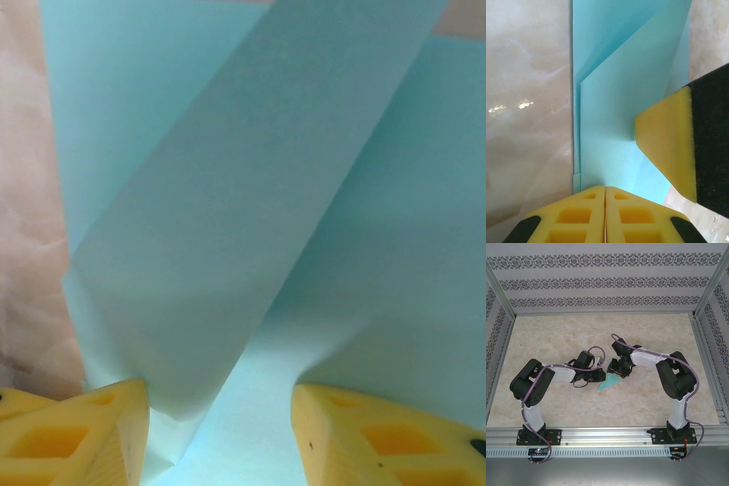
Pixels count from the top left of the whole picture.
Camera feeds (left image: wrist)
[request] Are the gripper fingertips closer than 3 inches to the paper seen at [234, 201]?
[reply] Yes
